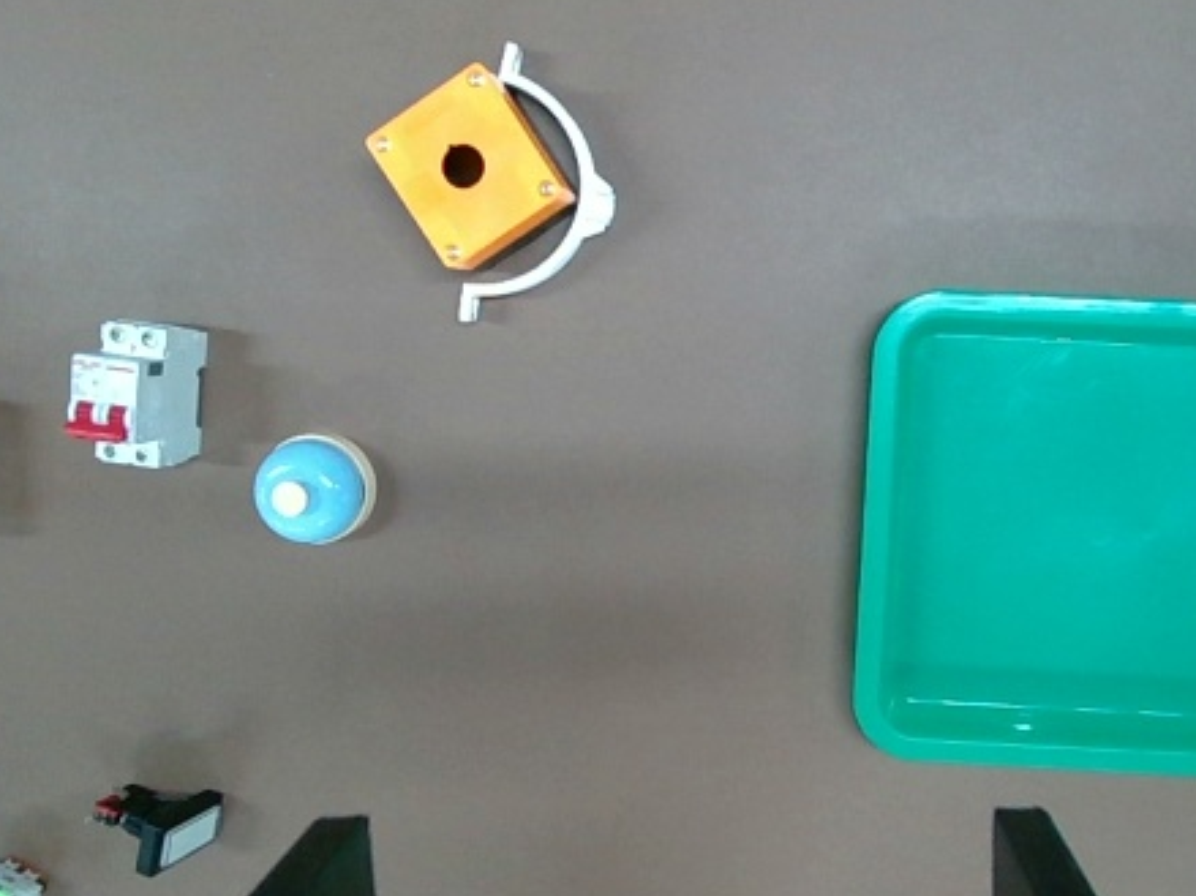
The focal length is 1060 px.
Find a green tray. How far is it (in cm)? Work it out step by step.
Position in the image: (1167, 532)
Edge pixels: (1163, 770), (1186, 302)
Apparent span = sqrt((1186 - 1163)^2 + (770 - 302)^2) = 469 px
Physical span ≈ 26.1 cm
Distance = focal length * physical span / apparent span = 1060 * 26.1 / 469 = 59.0 cm
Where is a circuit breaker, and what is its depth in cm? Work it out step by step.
Position in the image: (137, 388)
Edge pixels: (131, 463), (140, 322)
Apparent span = sqrt((140 - 131)^2 + (463 - 322)^2) = 141 px
Physical span ≈ 7.6 cm
Distance = focal length * physical span / apparent span = 1060 * 7.6 / 141 = 57.1 cm
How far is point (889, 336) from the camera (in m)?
0.56
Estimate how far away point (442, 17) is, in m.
0.57
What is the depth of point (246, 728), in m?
0.64
